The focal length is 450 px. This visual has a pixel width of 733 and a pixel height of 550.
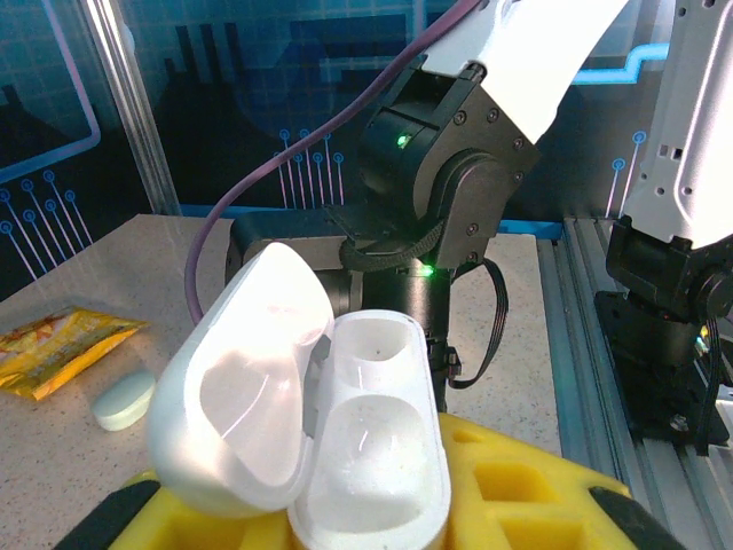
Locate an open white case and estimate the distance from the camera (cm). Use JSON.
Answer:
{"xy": [365, 458], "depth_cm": 6.9}

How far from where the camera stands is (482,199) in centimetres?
20.0

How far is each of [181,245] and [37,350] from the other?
0.268 meters

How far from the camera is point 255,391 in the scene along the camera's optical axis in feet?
0.229

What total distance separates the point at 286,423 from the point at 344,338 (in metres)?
0.027

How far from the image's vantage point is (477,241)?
0.213 meters

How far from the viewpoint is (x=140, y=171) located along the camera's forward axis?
81.8 centimetres

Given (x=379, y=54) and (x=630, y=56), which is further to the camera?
(x=379, y=54)

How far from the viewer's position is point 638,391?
0.386m

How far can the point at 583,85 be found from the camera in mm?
593

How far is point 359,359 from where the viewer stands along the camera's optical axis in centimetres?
8.7

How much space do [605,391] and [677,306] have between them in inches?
4.01

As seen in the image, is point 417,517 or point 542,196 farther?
point 542,196

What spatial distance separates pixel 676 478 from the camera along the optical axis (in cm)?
32.7

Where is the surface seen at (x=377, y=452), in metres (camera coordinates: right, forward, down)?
(0.002, 0.069, 0.028)

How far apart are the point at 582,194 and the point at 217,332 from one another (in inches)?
27.85

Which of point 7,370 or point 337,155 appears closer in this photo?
point 7,370

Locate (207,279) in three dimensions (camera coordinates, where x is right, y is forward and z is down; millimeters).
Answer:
(-219, 616, 6)
